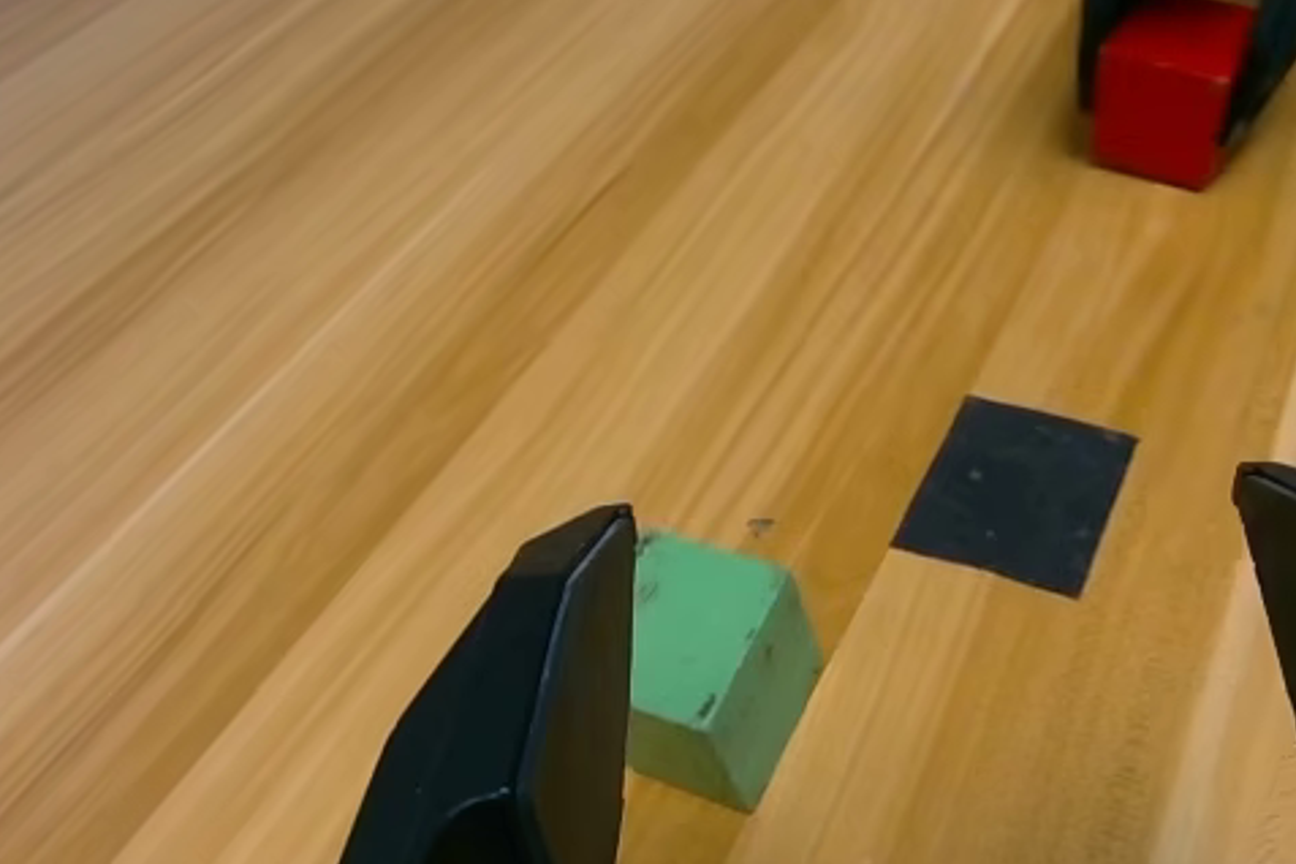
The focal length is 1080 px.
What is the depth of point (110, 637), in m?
0.283
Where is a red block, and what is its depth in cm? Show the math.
Pixel: (1172, 58)
Endpoints: (1098, 70), (1228, 100)
Apparent size = √((1228 − 1098)² + (100 − 70)²) = 133 px
Actual size ≈ 3.9 cm
Depth = focal length × actual size ÷ apparent size = 1080 × 3.9 ÷ 133 = 31.7 cm
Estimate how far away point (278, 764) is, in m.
0.251
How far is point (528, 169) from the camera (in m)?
0.394
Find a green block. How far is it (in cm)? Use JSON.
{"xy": [726, 650], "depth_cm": 20.9}
